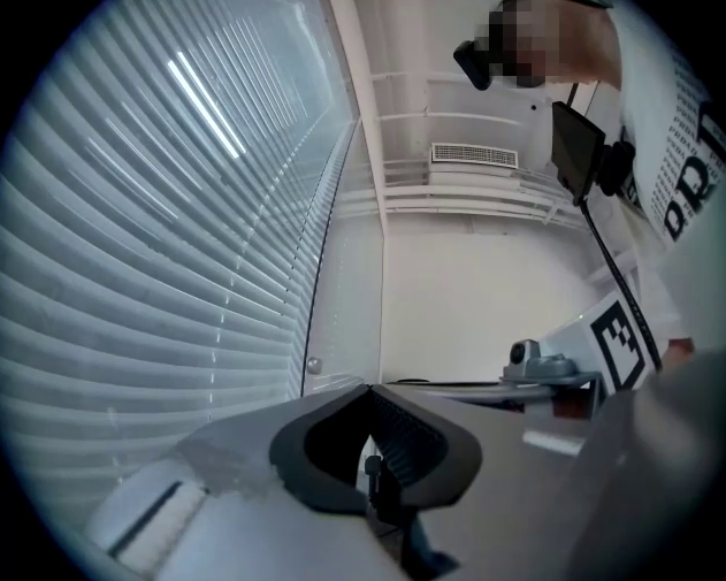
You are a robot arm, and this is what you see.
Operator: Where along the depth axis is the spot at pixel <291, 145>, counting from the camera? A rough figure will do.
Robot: Somewhere near 27 cm.
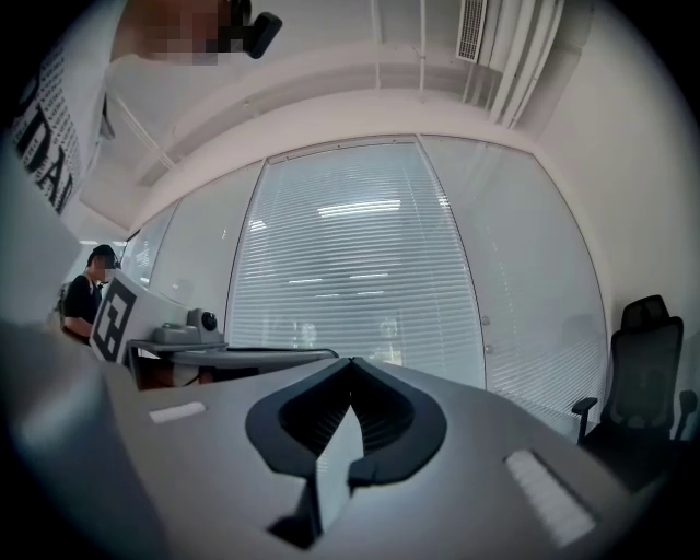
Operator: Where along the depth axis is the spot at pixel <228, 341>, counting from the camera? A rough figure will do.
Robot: Somewhere near 64 cm.
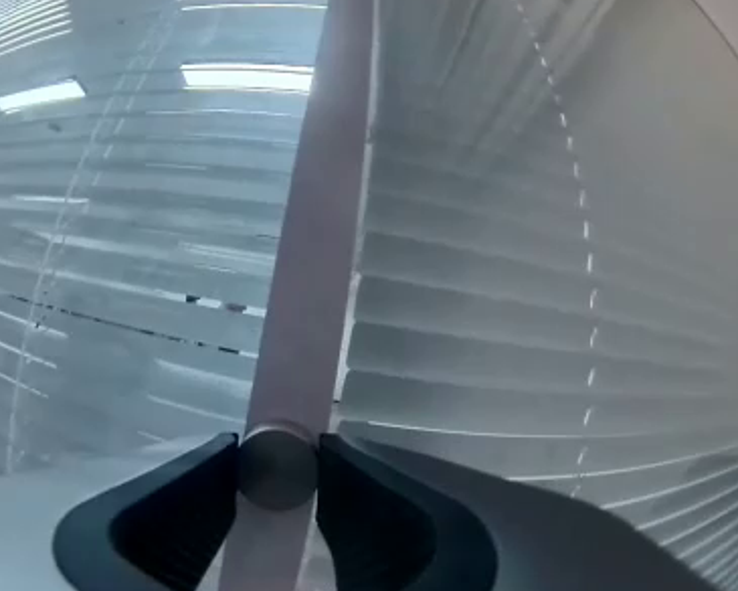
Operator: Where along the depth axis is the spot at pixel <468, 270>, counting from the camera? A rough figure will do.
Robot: Somewhere near 17 cm.
